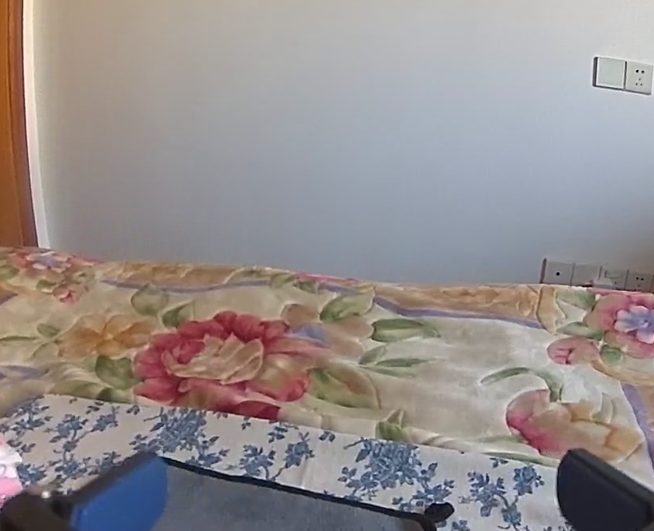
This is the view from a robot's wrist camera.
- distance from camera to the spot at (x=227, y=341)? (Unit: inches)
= 31.6
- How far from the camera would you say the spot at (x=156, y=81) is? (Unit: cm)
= 167.8
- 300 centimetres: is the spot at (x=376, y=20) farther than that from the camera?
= no
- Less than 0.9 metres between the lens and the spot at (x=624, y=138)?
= no
